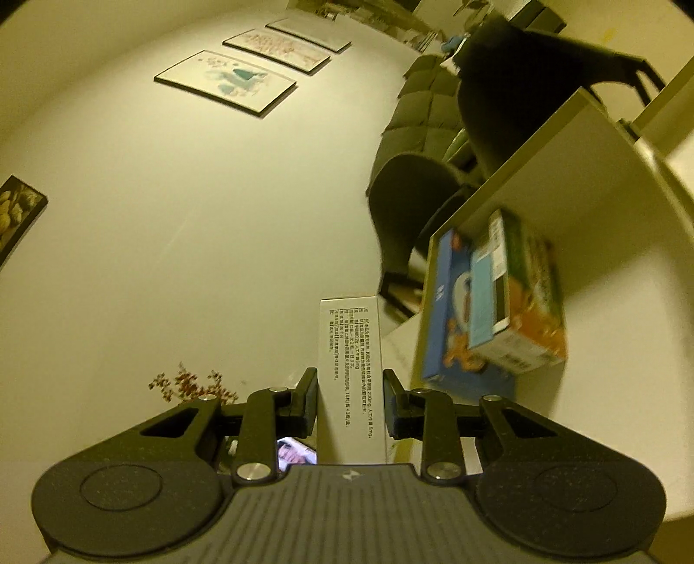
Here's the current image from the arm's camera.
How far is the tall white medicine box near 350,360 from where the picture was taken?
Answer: 120 mm
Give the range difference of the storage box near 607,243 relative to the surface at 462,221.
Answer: -91 mm
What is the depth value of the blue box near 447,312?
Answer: 289 mm
